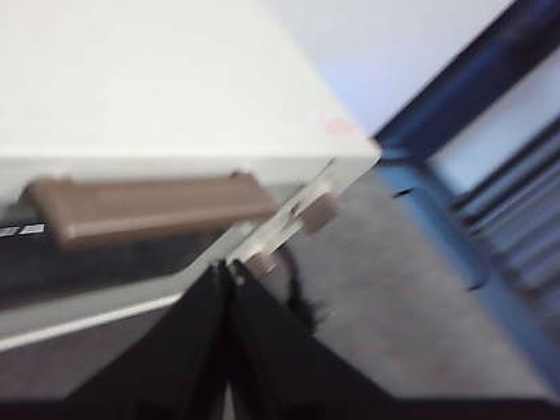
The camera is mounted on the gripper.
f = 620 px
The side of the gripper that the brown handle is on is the left.
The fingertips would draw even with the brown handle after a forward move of 13 cm.
